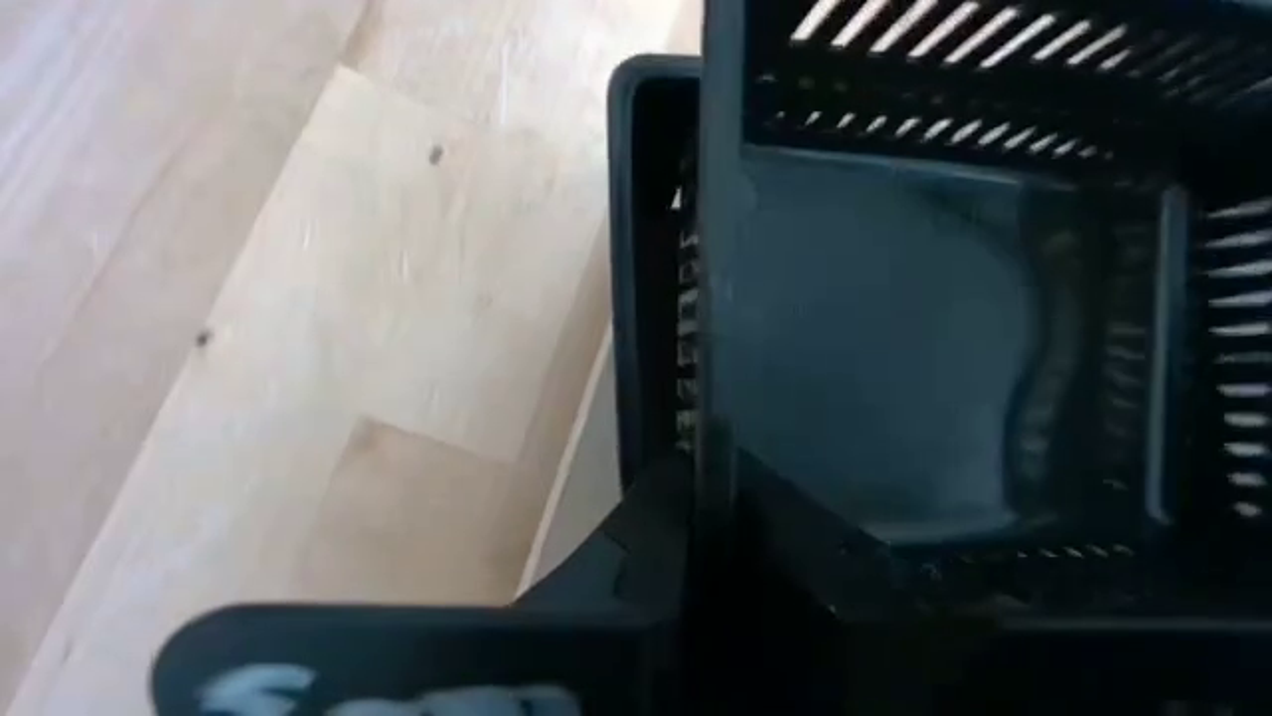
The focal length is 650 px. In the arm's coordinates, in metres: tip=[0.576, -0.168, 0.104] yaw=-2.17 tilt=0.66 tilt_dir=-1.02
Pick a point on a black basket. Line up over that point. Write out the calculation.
Black basket: pixel (708, 259)
Spot straight below the gripper: (582, 488)
Offset right in the image: about -0.011 m, after correcting for the viewing angle (in raw pixels, the point is right of the landing spot)
Offset up in the image: about 0.025 m
Image right, in the arm's axes = (cos(yaw), sin(yaw)) = (cos(-2.17), sin(-2.17)) = (-0.564, -0.826)
Image up, in the arm's axes = (-sin(yaw), cos(yaw)) = (0.826, -0.564)
Move = offset right * image right + offset up * image up = -0.011 * (-0.564, -0.826) + 0.025 * (0.826, -0.564) = (0.027, -0.005) m
New position = tip + move = (0.576, -0.168) + (0.027, -0.005) = (0.603, -0.173) m
Distance to move = sqrt(0.027^2 + (-0.005)^2) = 0.027 m
Lined up already (within 0.02 m)? 0.027 >= 0.02, so no
